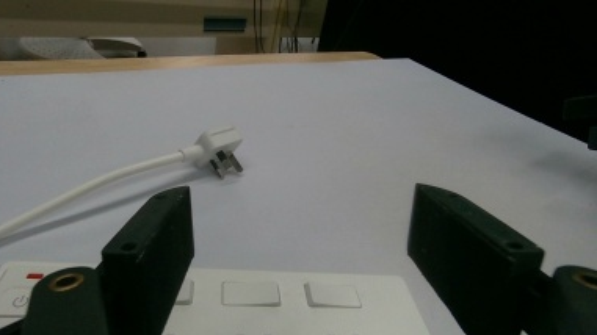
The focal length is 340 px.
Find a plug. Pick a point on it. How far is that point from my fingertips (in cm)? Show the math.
Where the fingertips would meet: pixel (293, 210), depth ≈ 11.4 cm
Plug: pixel (212, 151), depth ≈ 26.5 cm
Ahead = object depth - fingertip depth = 26.5 - 11.4 = 15.1 cm
Right of the fingertips ≈ -5.1 cm
Down from the fingertips ≈ -3.6 cm
Straight-line distance = √(ahead² + right² + down²) = √(15.1² + (-5.1)² + (-3.6)²) = 16.3 cm
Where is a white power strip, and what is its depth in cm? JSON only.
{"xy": [260, 323], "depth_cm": 16.1}
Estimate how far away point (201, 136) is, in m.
0.266
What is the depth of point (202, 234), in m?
0.235
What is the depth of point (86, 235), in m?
0.217
